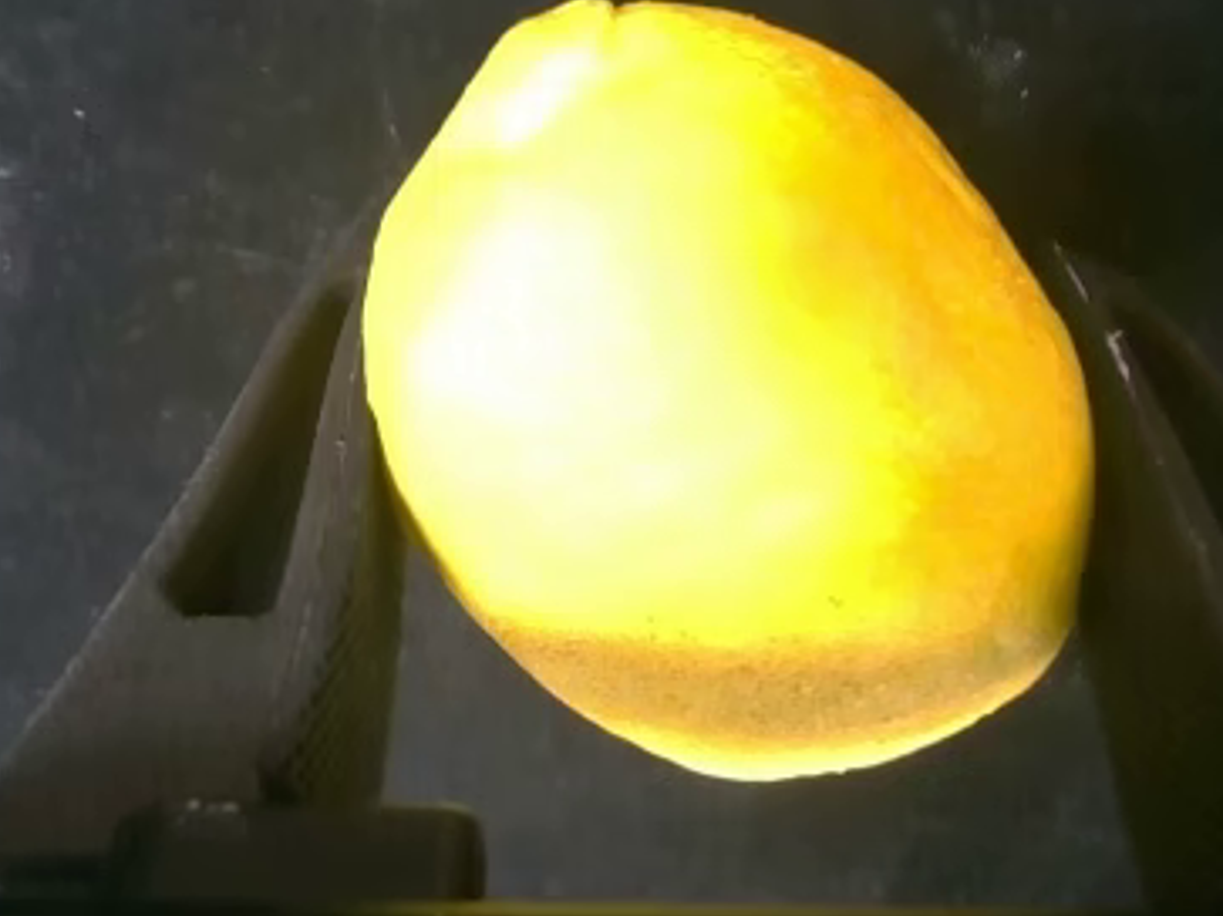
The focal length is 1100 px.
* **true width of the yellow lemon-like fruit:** 55 mm.
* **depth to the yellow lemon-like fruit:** 80 mm.
